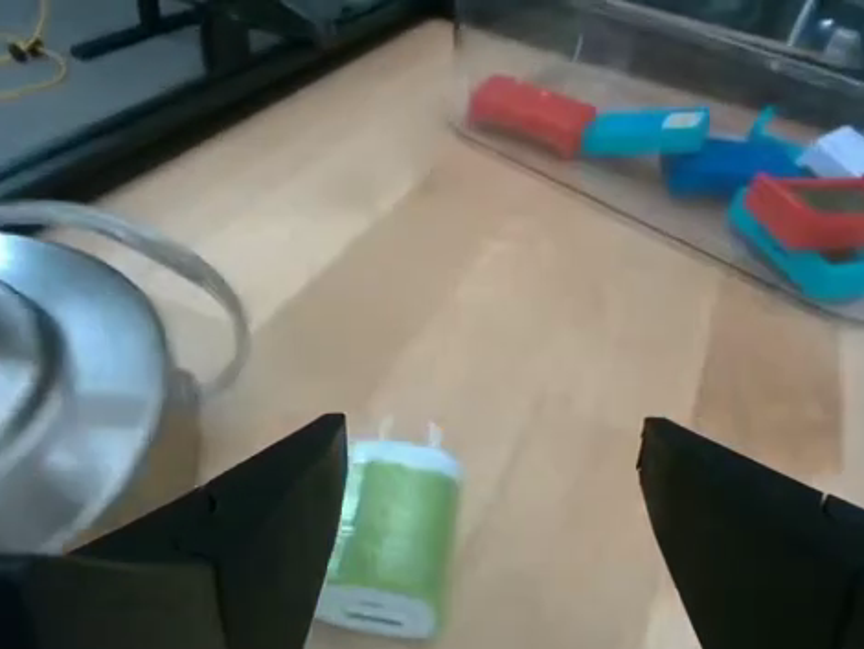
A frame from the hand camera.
<question>Where do I need to move, side to side and up and down, to be pointing at the usb charger at (390, 534), in cm? Positive means right and up.</question>
<answer>-2.0, -2.6</answer>
<question>how much further does the gripper need to advance to be level with the usb charger at (390, 534)
In cm, please.</question>
<answer>0.7</answer>
